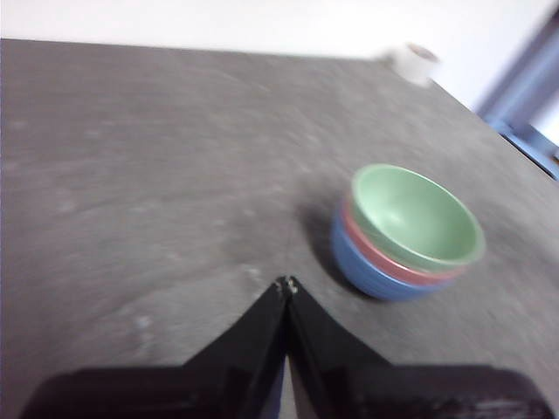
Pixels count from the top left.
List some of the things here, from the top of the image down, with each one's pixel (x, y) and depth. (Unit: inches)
1. green bowl: [412, 219]; 19.9 in
2. pink bowl: [366, 247]; 15.7 in
3. blue bowl: [352, 263]; 16.7 in

